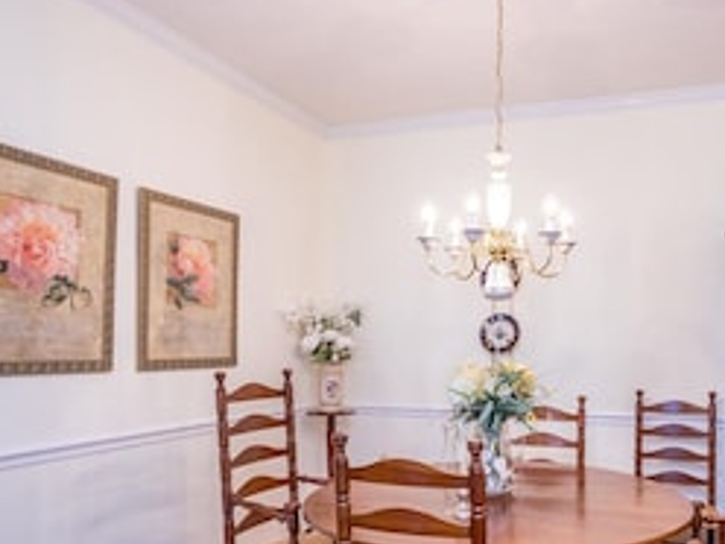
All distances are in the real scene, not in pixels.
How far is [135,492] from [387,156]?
8.18 feet

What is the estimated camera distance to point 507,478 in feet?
8.21

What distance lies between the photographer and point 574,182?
4136mm

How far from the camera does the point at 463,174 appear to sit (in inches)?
175

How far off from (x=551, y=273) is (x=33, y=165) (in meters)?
2.64

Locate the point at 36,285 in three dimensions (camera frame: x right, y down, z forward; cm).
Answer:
(-117, 8, 296)

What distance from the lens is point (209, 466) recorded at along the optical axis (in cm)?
371

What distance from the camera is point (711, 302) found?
12.1ft

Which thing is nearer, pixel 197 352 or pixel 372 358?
pixel 197 352

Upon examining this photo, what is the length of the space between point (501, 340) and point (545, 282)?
44 cm

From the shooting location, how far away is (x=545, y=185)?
4220 millimetres

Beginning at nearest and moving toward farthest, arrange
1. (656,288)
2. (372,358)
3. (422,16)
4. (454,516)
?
(454,516)
(422,16)
(656,288)
(372,358)

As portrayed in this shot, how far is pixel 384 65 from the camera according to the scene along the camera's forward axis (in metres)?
3.84

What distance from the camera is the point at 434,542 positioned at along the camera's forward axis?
1.98 m

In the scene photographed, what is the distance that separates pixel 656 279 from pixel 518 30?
5.12ft

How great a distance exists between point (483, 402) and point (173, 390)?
1.73 metres

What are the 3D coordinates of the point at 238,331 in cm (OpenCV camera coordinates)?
(-61, 35, 398)

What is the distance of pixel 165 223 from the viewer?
3547 mm

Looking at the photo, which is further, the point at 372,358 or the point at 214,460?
the point at 372,358

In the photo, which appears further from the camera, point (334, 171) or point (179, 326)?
point (334, 171)

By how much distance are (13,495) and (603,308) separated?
2971 millimetres

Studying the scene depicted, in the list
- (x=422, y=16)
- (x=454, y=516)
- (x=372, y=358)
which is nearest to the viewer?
(x=454, y=516)

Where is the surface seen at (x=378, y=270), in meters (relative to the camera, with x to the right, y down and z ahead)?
(0.15, 0.02, 4.65)
